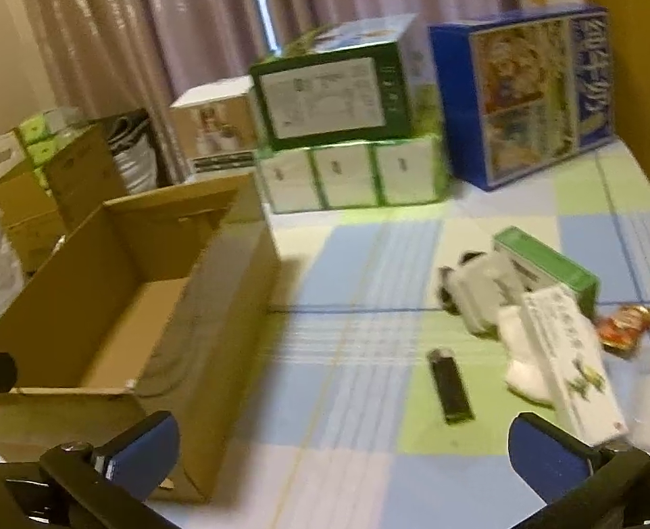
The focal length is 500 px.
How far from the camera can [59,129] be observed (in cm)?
149.2

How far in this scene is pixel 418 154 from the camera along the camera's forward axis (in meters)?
0.643

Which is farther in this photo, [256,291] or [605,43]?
[605,43]

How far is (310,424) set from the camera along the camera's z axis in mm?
412

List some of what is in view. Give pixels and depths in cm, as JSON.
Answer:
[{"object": "black lighter", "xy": [451, 387], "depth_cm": 40.3}, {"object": "green box", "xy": [546, 267], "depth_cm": 42.7}, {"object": "white cloth", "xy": [522, 345], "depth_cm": 38.7}, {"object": "white carton", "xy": [573, 365], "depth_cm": 33.2}, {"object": "tabletop", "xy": [346, 477], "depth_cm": 35.8}, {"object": "red wrapper", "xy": [626, 325], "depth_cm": 39.4}]

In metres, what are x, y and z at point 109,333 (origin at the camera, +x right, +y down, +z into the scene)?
(-0.269, 0.082, 0.588)

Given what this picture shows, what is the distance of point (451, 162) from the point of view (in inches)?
28.62

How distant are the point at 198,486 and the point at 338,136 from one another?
18.81 inches

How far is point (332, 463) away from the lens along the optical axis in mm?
373

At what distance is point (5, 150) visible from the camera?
59.29 inches

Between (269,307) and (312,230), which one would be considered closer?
(269,307)

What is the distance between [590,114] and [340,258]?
0.456 m

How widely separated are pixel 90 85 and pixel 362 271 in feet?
6.120

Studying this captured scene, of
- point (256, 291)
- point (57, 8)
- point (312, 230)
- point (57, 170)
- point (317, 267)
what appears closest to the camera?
point (256, 291)

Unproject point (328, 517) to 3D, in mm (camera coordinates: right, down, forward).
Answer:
(1, 181, 331)

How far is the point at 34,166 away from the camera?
1511 mm

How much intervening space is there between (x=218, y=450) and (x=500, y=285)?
0.940 ft

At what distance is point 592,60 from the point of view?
64.1 cm
